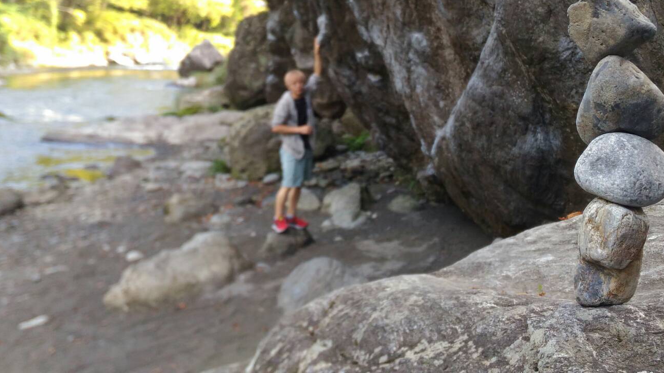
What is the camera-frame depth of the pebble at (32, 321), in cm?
564.8
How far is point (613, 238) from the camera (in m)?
1.90
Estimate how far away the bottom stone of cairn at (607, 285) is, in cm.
198.0
